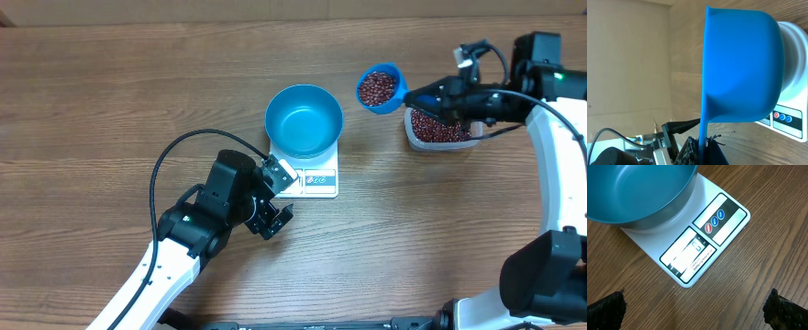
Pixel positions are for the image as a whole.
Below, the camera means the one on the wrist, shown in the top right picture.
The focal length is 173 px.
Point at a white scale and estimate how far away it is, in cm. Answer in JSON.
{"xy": [806, 69], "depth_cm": 28.5}
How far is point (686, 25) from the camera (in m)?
0.80
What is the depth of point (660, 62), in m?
1.04
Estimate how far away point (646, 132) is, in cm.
106.9
